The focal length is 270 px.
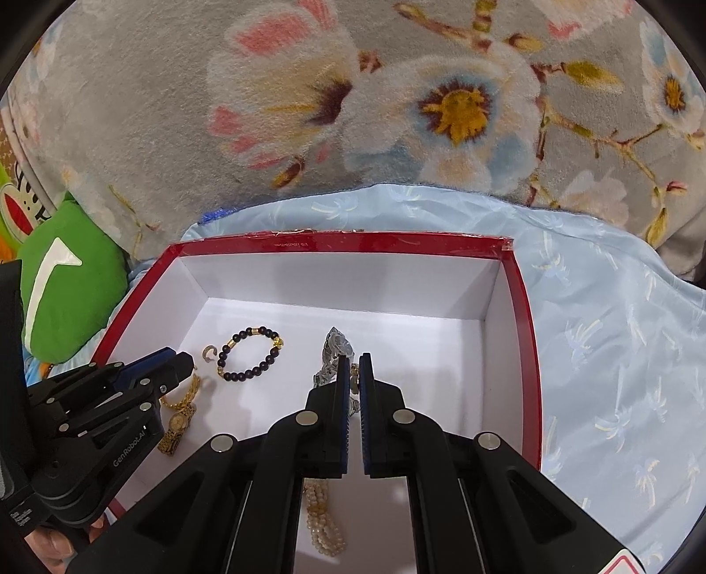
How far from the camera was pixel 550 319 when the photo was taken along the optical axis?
200 mm

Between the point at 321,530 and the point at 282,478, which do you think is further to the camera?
the point at 321,530

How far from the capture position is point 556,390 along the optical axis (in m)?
0.171

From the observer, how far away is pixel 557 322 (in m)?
0.196

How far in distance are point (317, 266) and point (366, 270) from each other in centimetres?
4.0

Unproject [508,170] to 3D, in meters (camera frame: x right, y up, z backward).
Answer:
(0.173, 0.142, -0.247)

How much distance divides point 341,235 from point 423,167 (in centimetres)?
14.3

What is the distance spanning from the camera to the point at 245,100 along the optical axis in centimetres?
20.3

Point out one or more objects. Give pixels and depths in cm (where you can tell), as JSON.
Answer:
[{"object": "pearl strand", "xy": [324, 520]}, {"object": "gold watch", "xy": [178, 426], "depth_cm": 19.5}]

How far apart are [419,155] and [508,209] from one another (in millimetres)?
112

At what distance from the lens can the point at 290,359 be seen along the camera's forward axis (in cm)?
23.2

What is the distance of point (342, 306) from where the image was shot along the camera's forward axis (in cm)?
25.2

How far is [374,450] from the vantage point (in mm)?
69

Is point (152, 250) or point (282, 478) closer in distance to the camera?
point (282, 478)

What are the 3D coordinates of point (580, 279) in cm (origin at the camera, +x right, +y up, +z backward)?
(22.1, 1.7, -19.9)

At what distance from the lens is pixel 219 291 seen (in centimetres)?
29.0

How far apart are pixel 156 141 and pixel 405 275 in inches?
13.25
